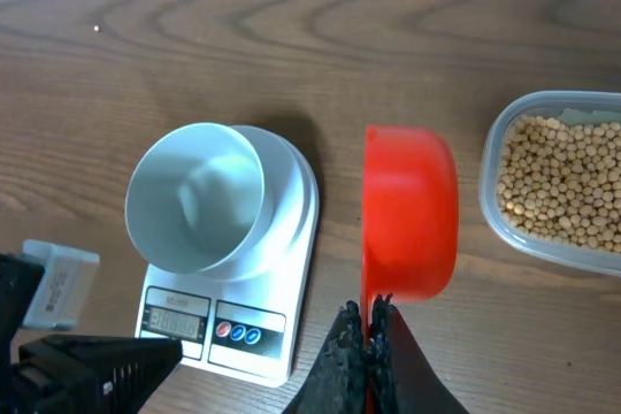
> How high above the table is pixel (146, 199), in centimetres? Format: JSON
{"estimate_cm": 7.1}
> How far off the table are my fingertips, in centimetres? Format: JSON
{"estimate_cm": 23.3}
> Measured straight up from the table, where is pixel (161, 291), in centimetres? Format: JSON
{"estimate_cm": 2.1}
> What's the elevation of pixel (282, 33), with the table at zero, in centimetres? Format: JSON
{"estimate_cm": 0.0}
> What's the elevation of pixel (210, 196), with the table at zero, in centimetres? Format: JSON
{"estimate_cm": 3.7}
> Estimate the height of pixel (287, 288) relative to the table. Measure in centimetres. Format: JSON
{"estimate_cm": 2.2}
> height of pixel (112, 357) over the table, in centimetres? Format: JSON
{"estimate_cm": 13.0}
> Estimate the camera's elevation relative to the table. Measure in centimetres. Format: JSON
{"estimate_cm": 33.1}
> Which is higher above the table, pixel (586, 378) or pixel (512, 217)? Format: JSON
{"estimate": "pixel (512, 217)"}
